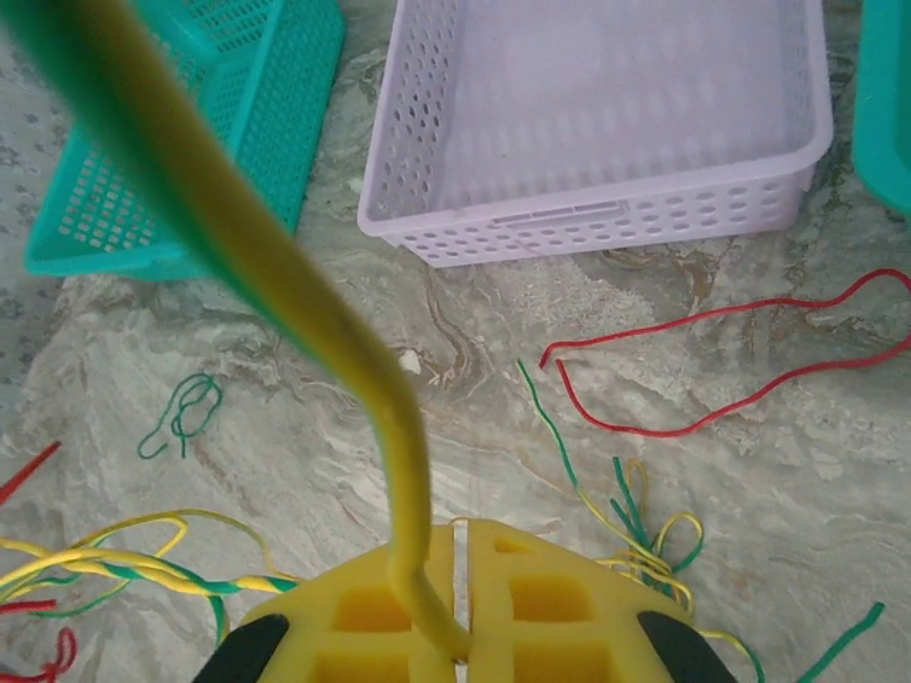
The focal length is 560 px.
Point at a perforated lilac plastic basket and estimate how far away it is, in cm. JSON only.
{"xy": [545, 127], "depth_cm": 40.7}
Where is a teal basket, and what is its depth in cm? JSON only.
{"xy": [83, 231], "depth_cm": 53.4}
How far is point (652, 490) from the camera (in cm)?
30.0
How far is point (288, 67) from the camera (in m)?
0.466
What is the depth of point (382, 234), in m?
0.338
